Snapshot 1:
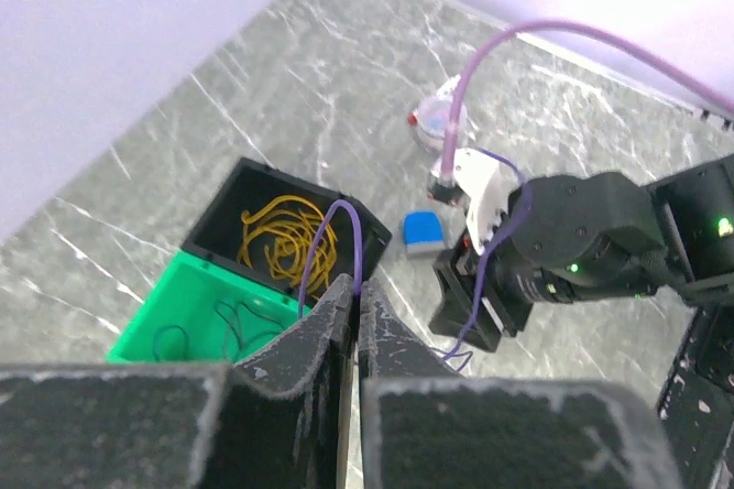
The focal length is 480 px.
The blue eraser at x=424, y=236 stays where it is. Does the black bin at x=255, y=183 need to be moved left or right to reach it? Right.
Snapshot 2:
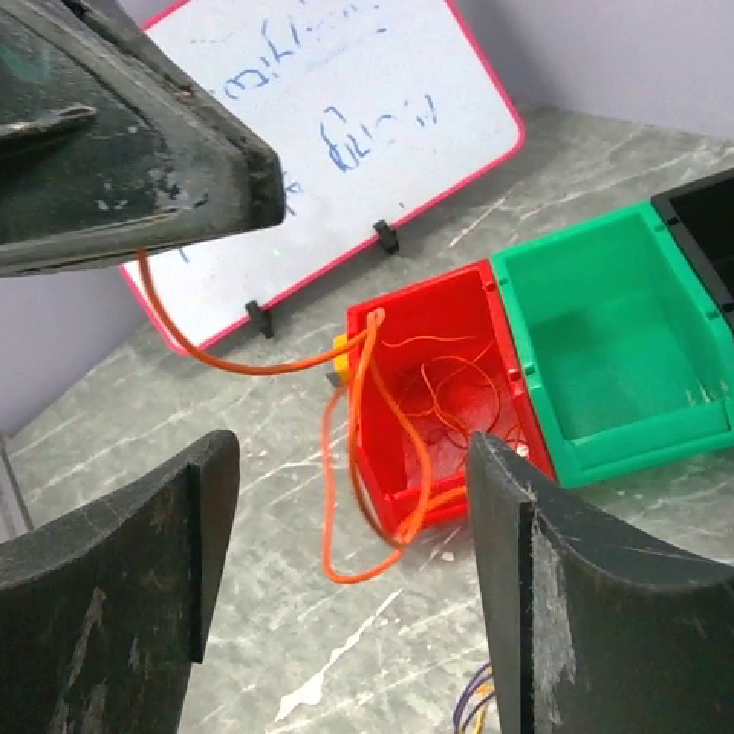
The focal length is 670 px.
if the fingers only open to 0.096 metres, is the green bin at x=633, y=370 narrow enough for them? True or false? False.
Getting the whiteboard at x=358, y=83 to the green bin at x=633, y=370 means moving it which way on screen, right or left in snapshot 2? Right.
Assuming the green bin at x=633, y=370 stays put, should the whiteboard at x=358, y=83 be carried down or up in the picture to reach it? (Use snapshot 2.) Down.
